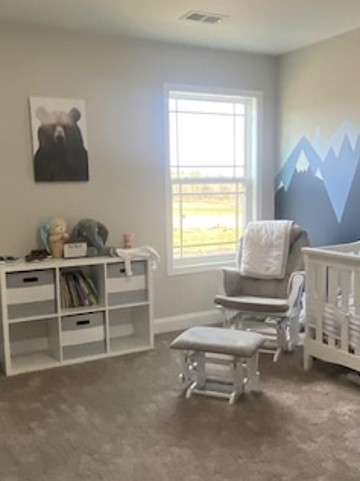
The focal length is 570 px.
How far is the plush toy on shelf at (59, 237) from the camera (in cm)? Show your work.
Edge pixels: (57, 220), (57, 259)
Actual size ≈ 27.3 cm
Apparent size = 259 - 220 = 39 px
Distance = focal length · actual size / apparent size = 570 · 27.3 / 39 = 399.0 cm
